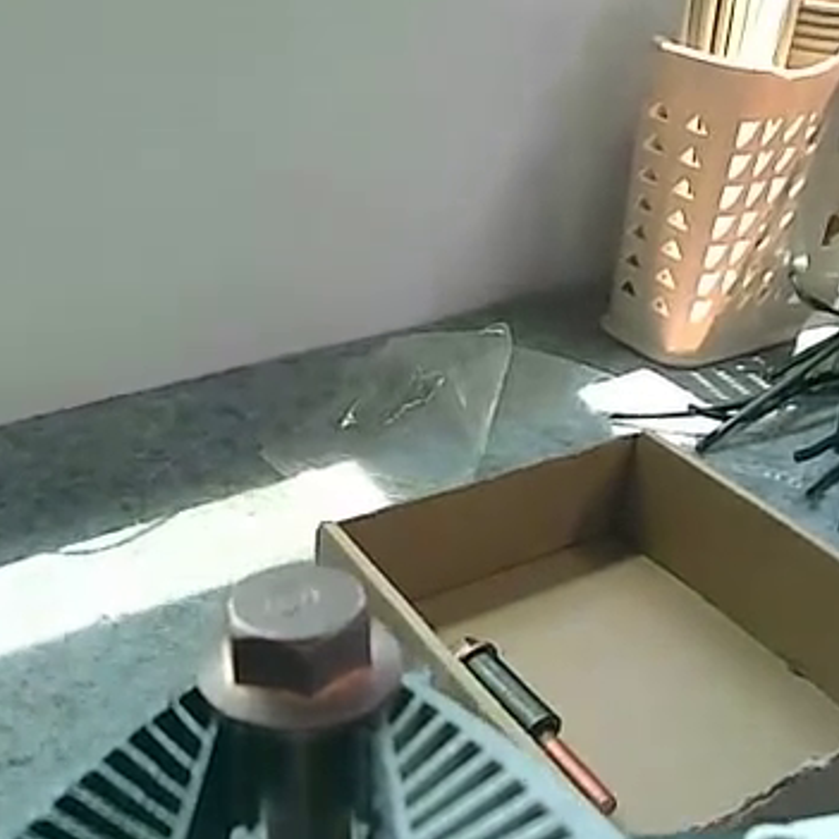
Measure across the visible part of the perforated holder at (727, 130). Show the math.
Physical span ≈ 15.4 cm
Opposite edges: (694, 364), (751, 68)
Apparent span = sqrt((751 - 694)^2 + (364 - 68)^2) = 301 px
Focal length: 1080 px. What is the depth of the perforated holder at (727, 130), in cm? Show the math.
Distance = focal length * physical span / apparent span = 1080 * 15.4 / 301 = 55.3 cm
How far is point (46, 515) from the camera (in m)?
0.45
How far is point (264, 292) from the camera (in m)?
0.56
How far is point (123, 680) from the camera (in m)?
0.37
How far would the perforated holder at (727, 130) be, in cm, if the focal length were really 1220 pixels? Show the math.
Distance = focal length * physical span / apparent span = 1220 * 15.4 / 301 = 62.4 cm
